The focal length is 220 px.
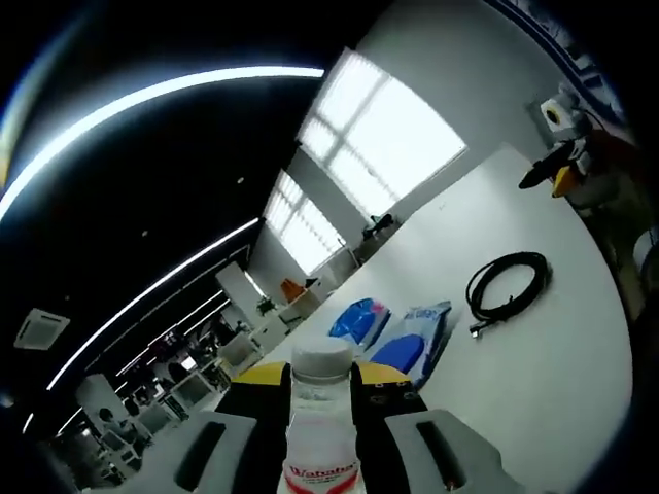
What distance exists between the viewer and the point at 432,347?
239mm

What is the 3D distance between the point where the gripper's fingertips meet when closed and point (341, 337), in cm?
31.1

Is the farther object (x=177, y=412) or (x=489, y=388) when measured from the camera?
(x=177, y=412)

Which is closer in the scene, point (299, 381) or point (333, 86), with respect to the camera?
point (299, 381)

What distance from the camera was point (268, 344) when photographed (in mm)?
2735

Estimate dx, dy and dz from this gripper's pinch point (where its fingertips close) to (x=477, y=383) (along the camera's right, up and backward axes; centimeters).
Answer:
(15.5, -7.2, -2.8)

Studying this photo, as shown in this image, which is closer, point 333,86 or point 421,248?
point 421,248

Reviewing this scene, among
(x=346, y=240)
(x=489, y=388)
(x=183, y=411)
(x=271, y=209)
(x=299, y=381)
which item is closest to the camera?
(x=299, y=381)

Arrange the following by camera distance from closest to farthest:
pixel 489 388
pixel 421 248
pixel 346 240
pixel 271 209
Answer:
pixel 489 388
pixel 421 248
pixel 346 240
pixel 271 209

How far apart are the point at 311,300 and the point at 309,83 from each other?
313.7cm

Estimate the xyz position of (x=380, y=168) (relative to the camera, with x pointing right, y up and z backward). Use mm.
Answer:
(654, 1097, -2362)

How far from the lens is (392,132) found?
6.560 feet

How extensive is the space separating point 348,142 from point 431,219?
186.6 cm

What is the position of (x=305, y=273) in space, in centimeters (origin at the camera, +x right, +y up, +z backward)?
(-42.7, -26.6, -462.2)

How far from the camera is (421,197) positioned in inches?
86.20

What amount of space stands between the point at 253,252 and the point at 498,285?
18.181 ft

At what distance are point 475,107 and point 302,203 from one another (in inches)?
118.31

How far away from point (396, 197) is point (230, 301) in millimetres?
4089

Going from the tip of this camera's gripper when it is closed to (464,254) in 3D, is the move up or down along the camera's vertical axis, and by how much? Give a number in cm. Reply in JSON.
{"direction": "up", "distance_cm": 6.4}

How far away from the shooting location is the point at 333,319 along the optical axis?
801 mm

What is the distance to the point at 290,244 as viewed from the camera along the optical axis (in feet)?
15.00

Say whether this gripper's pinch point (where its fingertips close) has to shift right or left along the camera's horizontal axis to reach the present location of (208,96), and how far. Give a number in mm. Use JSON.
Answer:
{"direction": "left", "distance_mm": 1164}

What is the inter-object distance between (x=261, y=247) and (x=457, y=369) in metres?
5.39

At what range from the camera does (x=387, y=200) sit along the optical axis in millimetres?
2544

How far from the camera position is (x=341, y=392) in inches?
3.85

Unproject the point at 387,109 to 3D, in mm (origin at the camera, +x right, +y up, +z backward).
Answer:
(674, 1635, -1868)

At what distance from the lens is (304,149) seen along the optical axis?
294.7cm
